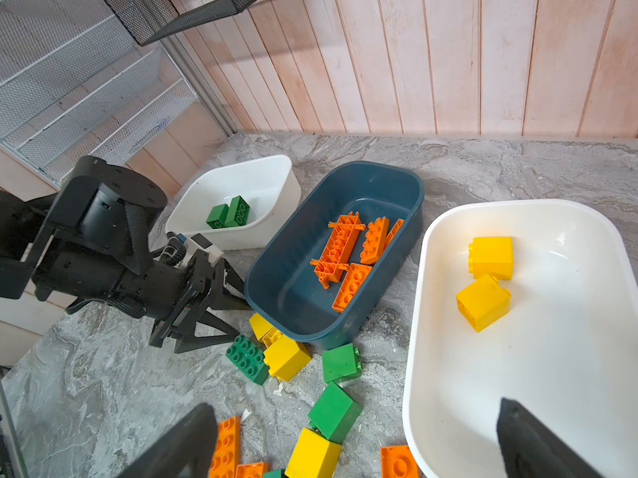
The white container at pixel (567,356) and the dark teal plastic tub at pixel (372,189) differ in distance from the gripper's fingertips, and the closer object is the white container.
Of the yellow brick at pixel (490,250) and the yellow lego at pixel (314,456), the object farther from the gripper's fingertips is the yellow brick.
